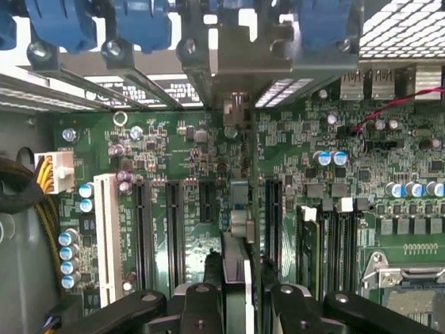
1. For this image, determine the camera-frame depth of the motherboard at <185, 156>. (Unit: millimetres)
194 millimetres.
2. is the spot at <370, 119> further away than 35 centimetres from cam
No.
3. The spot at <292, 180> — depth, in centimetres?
I'd estimate 19.5 centimetres.
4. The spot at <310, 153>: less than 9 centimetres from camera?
No.
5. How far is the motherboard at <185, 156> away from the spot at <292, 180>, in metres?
My estimate is 0.068 metres.
